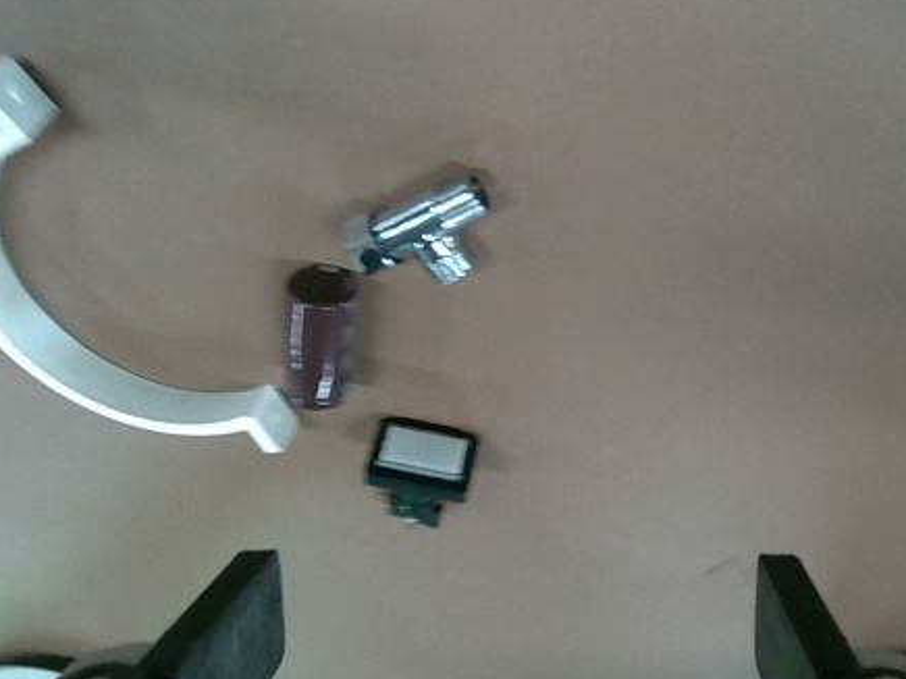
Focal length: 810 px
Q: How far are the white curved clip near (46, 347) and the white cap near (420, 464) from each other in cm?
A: 18.3 centimetres
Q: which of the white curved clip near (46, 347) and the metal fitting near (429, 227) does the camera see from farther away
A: The white curved clip
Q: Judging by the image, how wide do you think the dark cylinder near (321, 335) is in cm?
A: 2.7 centimetres
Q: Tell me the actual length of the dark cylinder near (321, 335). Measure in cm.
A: 6.7 centimetres
